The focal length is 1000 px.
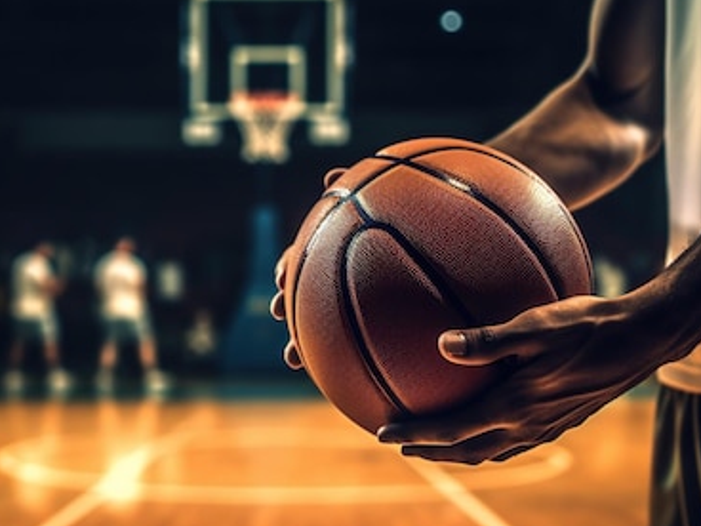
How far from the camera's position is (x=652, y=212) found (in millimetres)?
15325

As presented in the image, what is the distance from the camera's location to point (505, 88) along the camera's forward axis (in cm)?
1620

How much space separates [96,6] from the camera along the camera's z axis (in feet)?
50.9

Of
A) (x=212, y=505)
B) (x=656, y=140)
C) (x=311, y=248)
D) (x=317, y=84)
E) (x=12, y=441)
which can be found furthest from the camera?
(x=317, y=84)

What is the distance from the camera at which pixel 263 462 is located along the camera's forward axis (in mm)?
4720

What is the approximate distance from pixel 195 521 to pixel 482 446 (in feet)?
9.02

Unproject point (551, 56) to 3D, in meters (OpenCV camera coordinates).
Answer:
(3.00, -3.10, 15.28)

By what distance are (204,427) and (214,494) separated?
2010mm

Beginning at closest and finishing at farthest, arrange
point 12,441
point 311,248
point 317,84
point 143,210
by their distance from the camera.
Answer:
point 311,248 < point 12,441 < point 317,84 < point 143,210

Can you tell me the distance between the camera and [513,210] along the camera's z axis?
3.44 ft

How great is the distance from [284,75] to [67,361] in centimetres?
440

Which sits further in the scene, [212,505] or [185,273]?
[185,273]

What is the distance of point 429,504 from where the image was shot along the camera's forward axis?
3.72 meters

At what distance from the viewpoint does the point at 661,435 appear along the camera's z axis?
122 cm

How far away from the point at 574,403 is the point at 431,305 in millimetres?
177

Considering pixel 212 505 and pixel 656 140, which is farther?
pixel 212 505

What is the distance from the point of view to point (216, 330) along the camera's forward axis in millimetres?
11890

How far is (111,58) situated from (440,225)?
15.6 m

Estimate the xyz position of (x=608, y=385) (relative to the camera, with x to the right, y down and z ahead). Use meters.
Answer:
(0.21, 0.10, 0.82)

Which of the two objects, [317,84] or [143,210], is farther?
[143,210]

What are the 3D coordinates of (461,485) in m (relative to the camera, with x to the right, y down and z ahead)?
(0.45, 0.91, 4.13)

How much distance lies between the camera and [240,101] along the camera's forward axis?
1017cm

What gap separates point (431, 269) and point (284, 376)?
862 centimetres
